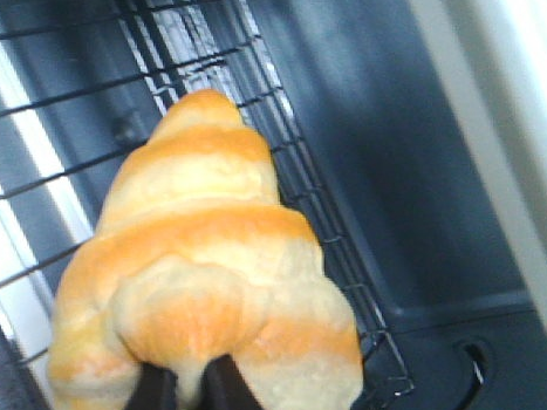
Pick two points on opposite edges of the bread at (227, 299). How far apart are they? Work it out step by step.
Physical span ~ 6.9 cm
Edges: (53, 386), (322, 253)
Span in pixels = sqrt((322 - 53)**2 + (386 - 253)**2) = 300 px
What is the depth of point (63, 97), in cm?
20.7
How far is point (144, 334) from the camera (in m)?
0.109
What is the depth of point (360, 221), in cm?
35.5
